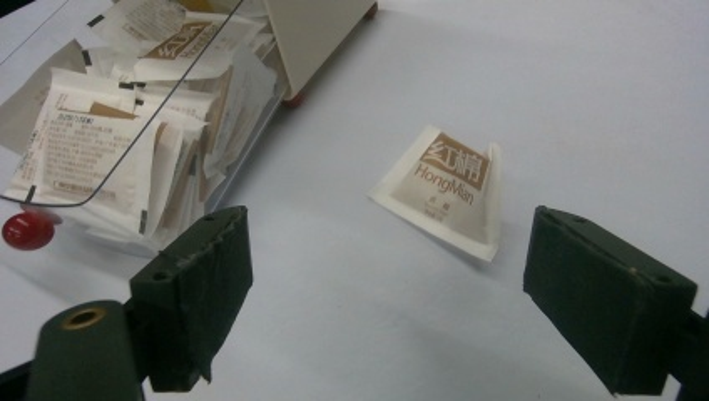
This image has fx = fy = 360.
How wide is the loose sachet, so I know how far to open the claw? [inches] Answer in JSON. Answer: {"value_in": 1.6}
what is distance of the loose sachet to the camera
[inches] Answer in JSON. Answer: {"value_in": 6.6}
